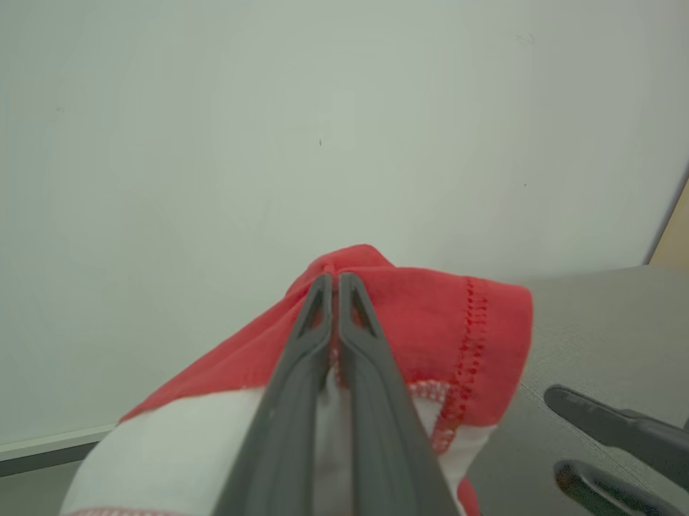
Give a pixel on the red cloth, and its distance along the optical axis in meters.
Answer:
[431,314], 0.109 meters

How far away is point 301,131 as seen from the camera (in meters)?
0.575

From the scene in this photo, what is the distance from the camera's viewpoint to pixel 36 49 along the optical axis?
39.1cm

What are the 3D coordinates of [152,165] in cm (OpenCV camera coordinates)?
(-27.9, -13.6, 49.4)

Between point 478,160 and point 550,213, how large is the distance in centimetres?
33.3

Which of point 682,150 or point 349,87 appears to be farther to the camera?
point 682,150

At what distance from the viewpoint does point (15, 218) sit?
44.0cm

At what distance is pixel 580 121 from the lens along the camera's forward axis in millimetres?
852

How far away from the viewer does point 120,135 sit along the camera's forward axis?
0.464 meters

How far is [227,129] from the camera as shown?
20.57 inches

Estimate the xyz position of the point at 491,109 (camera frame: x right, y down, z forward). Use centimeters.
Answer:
(30.6, -30.8, 72.6)

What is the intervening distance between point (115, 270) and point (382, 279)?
54.9 cm

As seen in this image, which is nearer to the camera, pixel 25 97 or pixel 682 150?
pixel 25 97

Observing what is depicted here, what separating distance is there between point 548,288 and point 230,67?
758mm

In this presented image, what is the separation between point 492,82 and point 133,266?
74.9 cm

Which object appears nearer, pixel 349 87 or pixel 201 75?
pixel 201 75

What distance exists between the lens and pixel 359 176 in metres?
0.653

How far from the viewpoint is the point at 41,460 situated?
557mm
